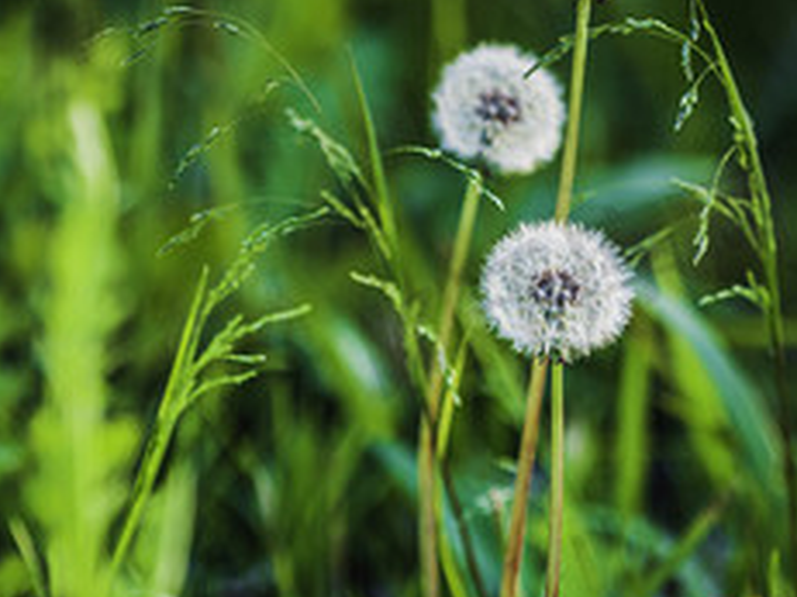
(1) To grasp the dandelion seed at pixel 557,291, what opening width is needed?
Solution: 1.5 in
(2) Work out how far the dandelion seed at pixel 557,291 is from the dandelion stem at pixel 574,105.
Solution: 2.1 in
